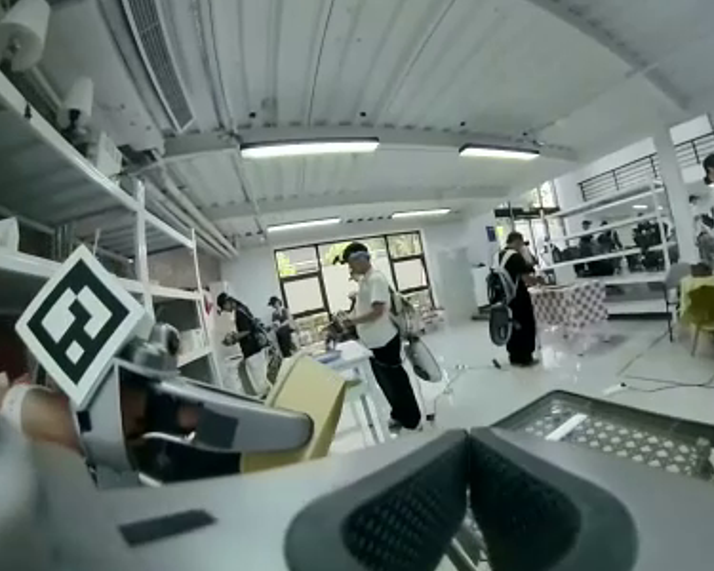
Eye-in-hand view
the spot at (x=457, y=77) depth value (m) ... 2.04
the spot at (x=315, y=52) camera distance (m) ... 1.80
the spot at (x=476, y=141) z-depth (m) ... 2.99
camera depth of the spot at (x=682, y=200) (m) ... 1.90
